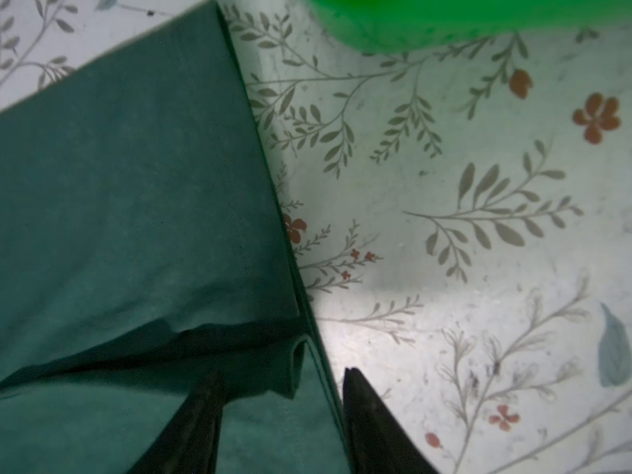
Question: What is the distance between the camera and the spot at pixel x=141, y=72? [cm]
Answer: The depth is 11.0 cm.

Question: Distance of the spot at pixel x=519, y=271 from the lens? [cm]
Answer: It's roughly 12.5 cm from the lens.

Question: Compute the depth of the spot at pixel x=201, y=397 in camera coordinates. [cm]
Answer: I'd say 7.3 cm.

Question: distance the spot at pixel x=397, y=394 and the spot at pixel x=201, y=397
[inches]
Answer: Somewhere around 3.9 in.

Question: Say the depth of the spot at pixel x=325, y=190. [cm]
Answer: Depth: 12.1 cm.

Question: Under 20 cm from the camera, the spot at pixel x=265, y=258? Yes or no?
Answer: yes

